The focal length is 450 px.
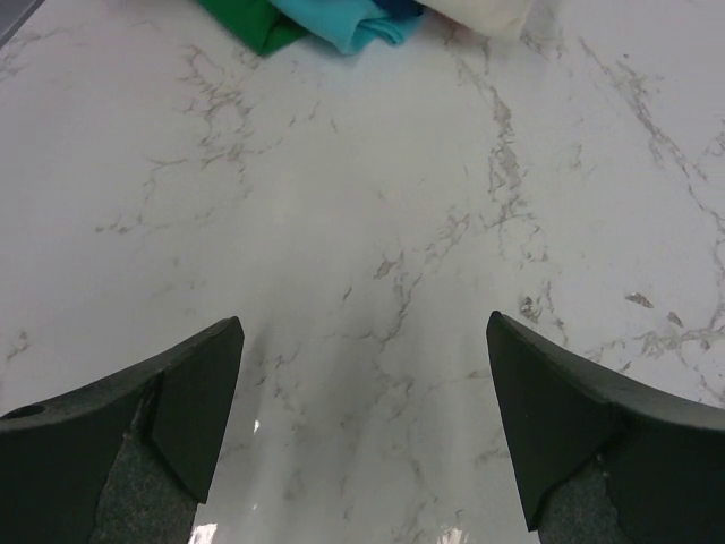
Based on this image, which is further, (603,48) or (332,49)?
(603,48)

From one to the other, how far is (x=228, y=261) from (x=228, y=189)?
1.45 inches

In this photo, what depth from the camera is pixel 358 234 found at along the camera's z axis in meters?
0.213

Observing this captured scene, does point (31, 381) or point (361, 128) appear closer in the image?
point (31, 381)

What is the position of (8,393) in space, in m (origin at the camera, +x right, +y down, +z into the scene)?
(-0.138, 0.046, 0.168)

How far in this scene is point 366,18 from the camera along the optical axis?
0.240 meters

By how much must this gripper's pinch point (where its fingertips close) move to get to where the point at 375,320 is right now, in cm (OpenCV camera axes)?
(0.5, 0.2, 5.0)

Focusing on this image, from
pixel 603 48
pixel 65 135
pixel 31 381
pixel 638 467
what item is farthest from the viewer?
pixel 603 48

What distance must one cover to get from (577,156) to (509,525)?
0.193 metres

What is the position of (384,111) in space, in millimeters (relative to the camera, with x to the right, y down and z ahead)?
(9, -88, 242)

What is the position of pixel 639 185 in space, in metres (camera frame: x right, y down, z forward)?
(0.154, -0.050, 0.250)

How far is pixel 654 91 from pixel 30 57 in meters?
0.357

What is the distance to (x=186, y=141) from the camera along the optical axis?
0.713 ft

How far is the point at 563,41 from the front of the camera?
0.283m

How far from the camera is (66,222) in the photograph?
0.194m

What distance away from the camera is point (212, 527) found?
6.41 inches

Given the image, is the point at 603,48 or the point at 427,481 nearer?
the point at 427,481

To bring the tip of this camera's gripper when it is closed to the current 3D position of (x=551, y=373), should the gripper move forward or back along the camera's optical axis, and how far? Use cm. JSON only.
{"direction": "back", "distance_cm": 5.1}

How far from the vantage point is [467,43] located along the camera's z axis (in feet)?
0.885

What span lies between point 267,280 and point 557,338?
138 millimetres

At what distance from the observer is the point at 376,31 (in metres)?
0.250

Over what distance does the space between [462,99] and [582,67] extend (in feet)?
0.296

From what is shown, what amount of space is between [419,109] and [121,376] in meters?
0.206

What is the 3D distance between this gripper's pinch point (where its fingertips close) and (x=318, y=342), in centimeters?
4.9

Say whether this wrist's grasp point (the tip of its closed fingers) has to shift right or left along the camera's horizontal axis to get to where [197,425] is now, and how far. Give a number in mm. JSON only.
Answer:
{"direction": "left", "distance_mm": 41}

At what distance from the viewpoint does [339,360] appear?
0.191 m

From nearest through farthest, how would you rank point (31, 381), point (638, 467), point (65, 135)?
point (638, 467)
point (31, 381)
point (65, 135)
